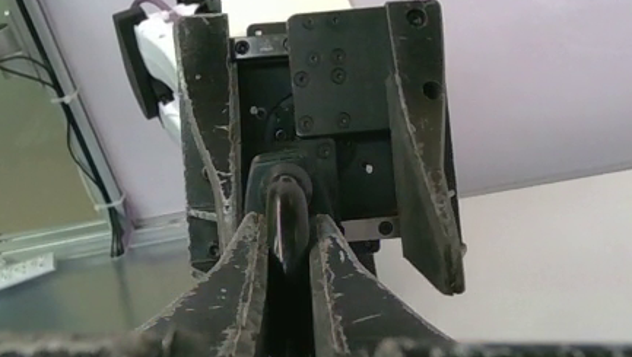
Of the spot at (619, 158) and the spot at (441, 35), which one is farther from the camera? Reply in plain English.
The farther one is the spot at (619, 158).
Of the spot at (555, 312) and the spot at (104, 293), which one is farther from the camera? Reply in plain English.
The farther one is the spot at (104, 293).
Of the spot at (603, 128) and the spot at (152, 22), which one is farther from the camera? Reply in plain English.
The farther one is the spot at (603, 128).
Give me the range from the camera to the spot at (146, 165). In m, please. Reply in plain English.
It's about 0.81 meters away.
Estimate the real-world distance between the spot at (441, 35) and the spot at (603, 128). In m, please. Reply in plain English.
Roughly 0.69 meters.
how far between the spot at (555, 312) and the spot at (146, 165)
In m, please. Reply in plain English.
Looks like 0.51 meters.
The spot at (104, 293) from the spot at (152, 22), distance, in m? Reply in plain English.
Roughly 0.38 meters in a straight line.
